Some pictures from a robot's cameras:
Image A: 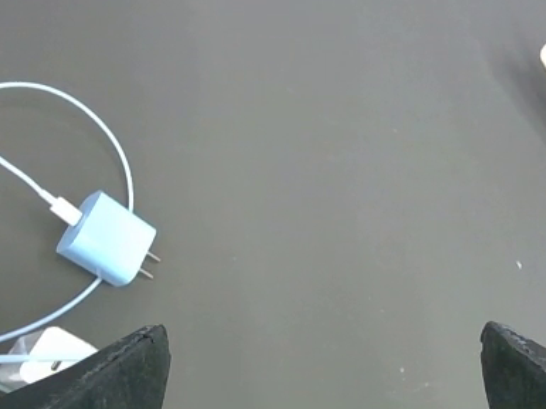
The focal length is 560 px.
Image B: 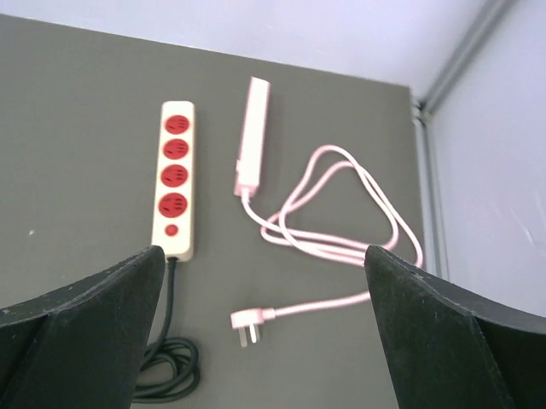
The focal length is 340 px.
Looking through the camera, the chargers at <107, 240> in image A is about 12.7 in away.
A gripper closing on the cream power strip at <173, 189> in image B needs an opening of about 2.0 in.
